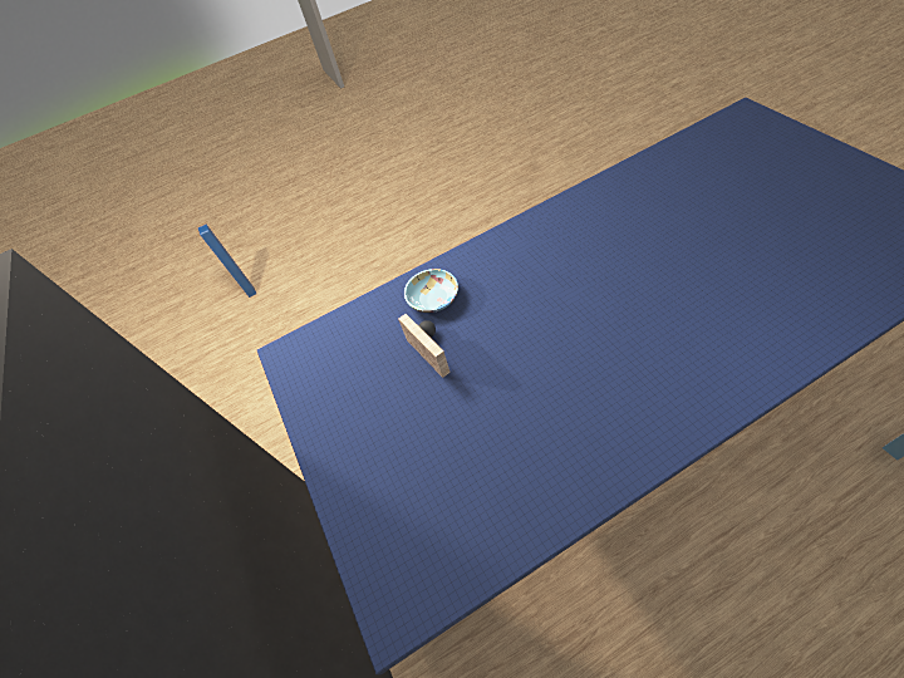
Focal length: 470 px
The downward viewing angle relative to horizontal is 54°.
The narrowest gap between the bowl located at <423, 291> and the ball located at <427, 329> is 0.02 m.
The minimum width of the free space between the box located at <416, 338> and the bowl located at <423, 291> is 0.05 m.
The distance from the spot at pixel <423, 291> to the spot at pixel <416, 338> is 0.20 m.
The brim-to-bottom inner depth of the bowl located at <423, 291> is 0.03 m.
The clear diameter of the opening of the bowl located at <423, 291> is 0.12 m.
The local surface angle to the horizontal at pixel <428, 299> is 1°.
